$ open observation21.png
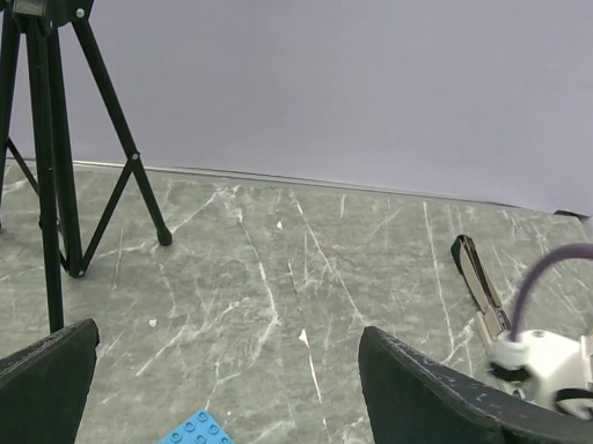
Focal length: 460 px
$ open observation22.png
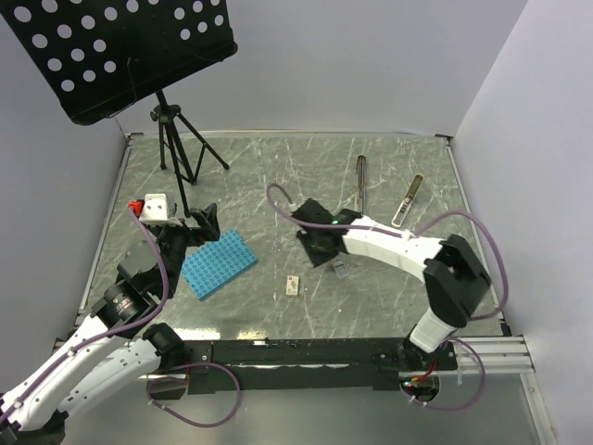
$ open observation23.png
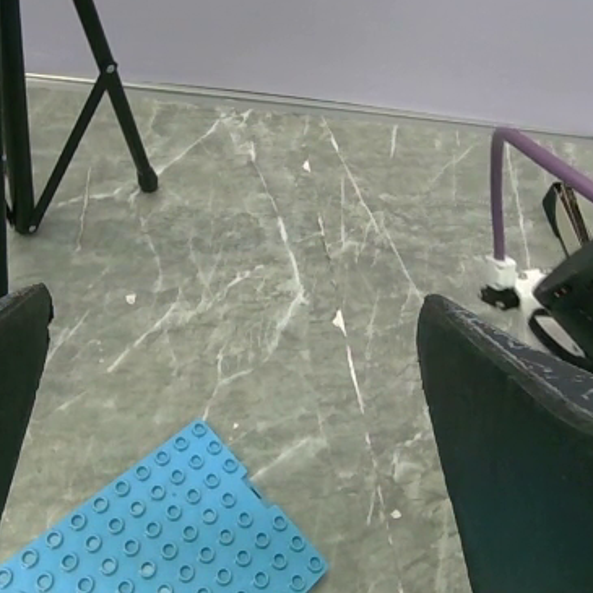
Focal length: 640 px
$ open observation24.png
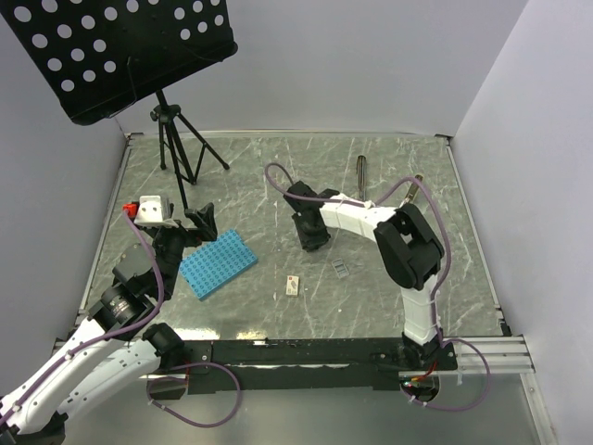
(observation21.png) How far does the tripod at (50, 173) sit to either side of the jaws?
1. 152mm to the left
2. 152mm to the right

1

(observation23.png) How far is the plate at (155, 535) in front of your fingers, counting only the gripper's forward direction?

19mm

